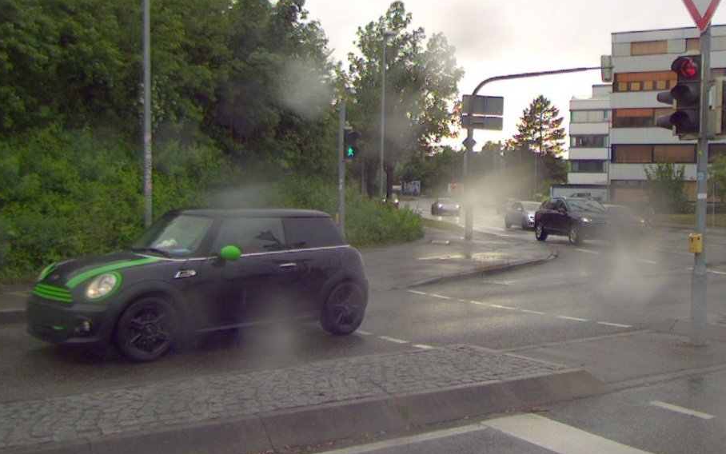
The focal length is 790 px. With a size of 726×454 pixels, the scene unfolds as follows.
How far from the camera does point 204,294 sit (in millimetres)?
7751

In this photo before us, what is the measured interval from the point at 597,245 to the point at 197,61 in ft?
44.3

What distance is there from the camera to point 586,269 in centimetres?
1732

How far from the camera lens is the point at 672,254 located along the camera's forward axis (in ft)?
27.9

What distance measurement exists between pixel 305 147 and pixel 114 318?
67.1 ft

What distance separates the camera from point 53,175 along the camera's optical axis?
51.7 ft

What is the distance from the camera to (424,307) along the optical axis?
1086 centimetres

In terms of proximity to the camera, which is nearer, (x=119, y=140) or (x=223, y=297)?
(x=223, y=297)

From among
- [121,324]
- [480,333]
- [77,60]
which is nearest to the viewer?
[121,324]

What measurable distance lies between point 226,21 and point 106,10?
4346 millimetres

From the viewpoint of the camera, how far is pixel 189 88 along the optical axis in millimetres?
21932

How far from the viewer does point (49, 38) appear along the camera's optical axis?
17.4 metres

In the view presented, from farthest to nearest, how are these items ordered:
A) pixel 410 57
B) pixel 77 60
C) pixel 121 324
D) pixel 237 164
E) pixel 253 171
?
pixel 410 57 > pixel 237 164 > pixel 253 171 > pixel 77 60 > pixel 121 324

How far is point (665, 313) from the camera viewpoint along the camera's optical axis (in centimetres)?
953

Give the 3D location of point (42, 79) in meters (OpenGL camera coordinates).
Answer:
(-6.77, 3.02, -17.03)

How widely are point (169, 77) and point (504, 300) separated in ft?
38.4

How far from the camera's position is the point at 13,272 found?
41.9 feet

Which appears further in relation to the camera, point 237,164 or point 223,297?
point 237,164

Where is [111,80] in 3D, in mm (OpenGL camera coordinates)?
(-5778, 3264, -18425)

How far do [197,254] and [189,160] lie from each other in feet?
41.0

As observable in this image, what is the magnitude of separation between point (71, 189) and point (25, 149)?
107cm

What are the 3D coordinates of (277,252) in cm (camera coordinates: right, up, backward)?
(-89, -27, -849)

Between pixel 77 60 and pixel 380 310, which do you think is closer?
pixel 380 310
